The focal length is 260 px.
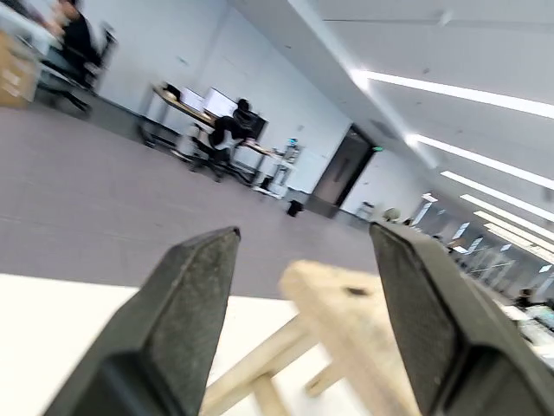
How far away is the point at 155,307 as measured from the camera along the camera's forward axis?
0.186 ft

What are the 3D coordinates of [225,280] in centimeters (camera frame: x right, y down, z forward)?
(-2.3, 2.0, 9.1)

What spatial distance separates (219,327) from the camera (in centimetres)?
8.5

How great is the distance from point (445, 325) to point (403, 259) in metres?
0.019

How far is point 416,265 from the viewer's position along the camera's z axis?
6.5 cm

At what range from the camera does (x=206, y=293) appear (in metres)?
0.075

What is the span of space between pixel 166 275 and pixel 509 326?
0.076 meters

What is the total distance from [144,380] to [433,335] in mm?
63

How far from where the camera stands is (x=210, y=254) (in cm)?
7.7

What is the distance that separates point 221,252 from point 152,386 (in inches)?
1.57

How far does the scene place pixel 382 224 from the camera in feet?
0.295

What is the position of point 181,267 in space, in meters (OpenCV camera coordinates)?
(-0.028, 0.011, 0.065)

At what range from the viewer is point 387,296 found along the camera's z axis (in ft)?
0.288

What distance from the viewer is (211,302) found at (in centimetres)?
7.9

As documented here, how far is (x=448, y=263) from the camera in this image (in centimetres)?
6.5

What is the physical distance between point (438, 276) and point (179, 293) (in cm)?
6.1

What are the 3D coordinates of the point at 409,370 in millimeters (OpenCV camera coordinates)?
(33, 42, 74)
